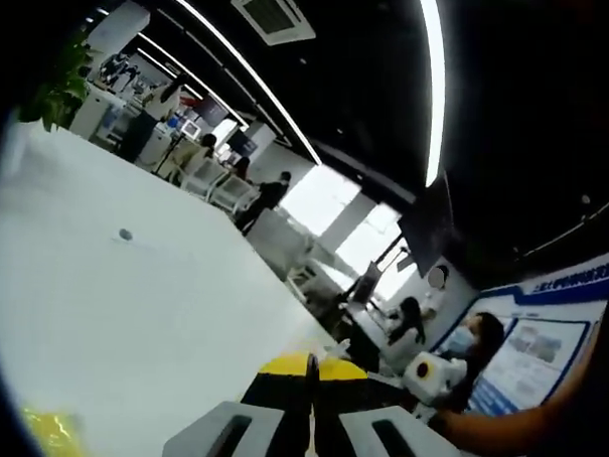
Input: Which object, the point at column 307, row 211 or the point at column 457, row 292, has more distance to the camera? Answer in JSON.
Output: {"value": "point at column 307, row 211"}
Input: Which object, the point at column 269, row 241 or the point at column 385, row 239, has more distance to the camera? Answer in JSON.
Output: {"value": "point at column 385, row 239"}
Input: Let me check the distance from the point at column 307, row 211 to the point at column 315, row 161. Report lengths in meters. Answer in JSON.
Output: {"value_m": 1.48}
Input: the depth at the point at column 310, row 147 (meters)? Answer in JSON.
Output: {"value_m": 5.14}
